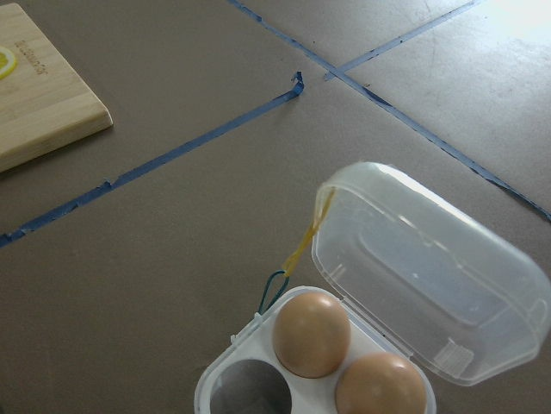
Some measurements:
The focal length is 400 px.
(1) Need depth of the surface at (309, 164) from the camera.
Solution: Looks like 35.7 cm.
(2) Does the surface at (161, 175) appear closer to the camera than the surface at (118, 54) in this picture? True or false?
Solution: True
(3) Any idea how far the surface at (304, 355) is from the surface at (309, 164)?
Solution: The distance is about 18.9 cm.
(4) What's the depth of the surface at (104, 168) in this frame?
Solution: It's roughly 34.0 cm from the lens.
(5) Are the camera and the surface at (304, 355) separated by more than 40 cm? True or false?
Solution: False
